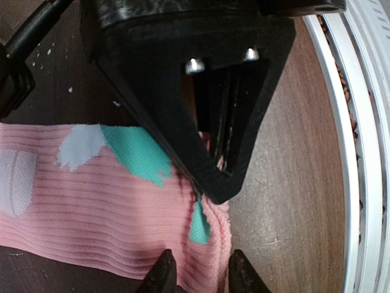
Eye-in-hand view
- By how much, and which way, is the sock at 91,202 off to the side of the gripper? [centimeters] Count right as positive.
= -6.1
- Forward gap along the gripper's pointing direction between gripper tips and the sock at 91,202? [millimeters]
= 16
